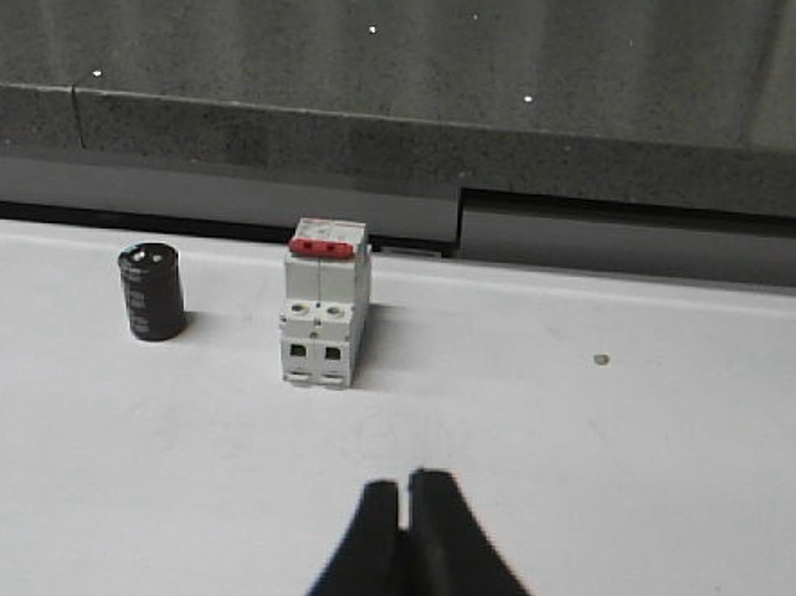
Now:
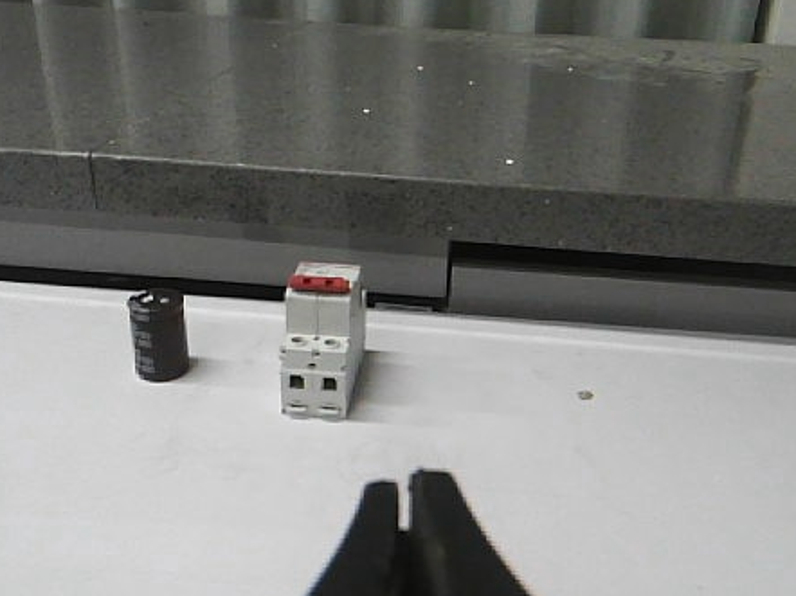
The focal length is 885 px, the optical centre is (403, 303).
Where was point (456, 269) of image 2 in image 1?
[467, 213]
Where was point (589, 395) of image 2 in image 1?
[606, 359]
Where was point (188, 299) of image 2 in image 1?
[182, 245]
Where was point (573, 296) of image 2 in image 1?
[591, 244]
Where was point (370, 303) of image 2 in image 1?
[375, 250]
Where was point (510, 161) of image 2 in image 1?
[528, 97]
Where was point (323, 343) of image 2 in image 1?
[325, 311]
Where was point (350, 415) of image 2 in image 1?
[354, 382]
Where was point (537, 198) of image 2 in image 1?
[557, 145]
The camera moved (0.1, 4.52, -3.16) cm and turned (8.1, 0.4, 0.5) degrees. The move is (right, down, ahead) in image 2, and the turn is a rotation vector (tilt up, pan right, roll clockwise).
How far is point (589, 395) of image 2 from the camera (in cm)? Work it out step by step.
Match in image 1: (606, 359)
Lens distortion: small
With the camera's turn undone = (606, 359) rotated by (-8.1, -0.4, -0.5) degrees = (604, 485)
Shift in y = 485 − 395 = 90 px
Pixels from centre = 485 − 303 = 182 px
Depth = (focal length × move down − pixels from centre × move ahead) ÷ shift = (885 × 4.52 − 182 × (-3.16)) ÷ 90 = (4000.2 − (-575.12)) ÷ 90 = 4575.32 ÷ 90 = 50.8 cm
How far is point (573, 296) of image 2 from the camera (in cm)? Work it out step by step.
Match in image 1: (591, 244)
Lens distortion: small
With the camera's turn undone = (591, 244) rotated by (-8.1, -0.4, -0.5) degrees = (585, 368)
Shift in y = 368 − 296 = 72 px
Pixels from centre = 368 − 303 = 65 px
Depth = (focal length × move down − pixels from centre × move ahead) ÷ shift = (885 × 4.52 − 65 × (-3.16)) ÷ 72 = (4000.2 − (-205.4)) ÷ 72 = 4205.6 ÷ 72 = 58.4 cm
